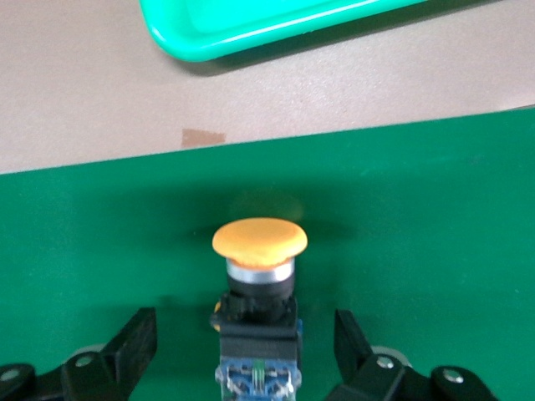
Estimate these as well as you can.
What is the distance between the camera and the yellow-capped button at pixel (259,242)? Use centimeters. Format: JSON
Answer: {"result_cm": 13.3}
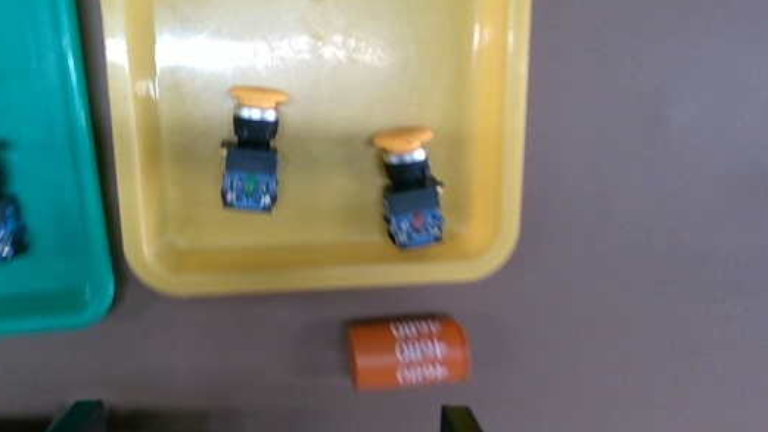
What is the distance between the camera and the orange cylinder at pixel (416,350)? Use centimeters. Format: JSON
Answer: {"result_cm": 39.4}
